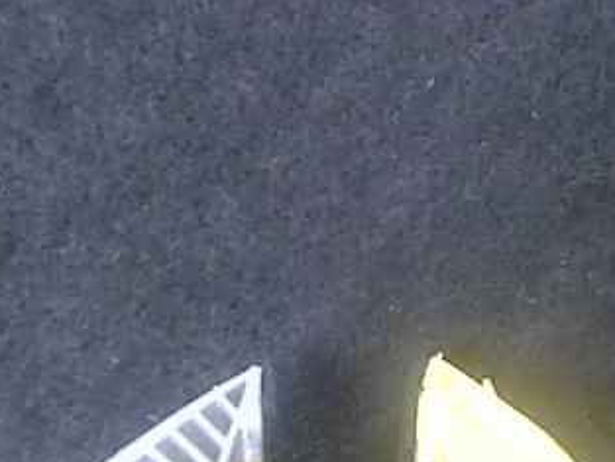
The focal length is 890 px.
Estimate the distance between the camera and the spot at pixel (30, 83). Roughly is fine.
About 13 centimetres.

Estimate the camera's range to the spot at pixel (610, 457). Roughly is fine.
About 14 centimetres.

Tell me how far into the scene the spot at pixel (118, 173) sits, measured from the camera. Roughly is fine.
About 13 centimetres.

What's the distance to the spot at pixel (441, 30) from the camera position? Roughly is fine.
About 13 centimetres.

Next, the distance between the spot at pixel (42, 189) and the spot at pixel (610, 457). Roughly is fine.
About 9 centimetres.

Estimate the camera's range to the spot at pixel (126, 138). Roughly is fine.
About 13 centimetres.

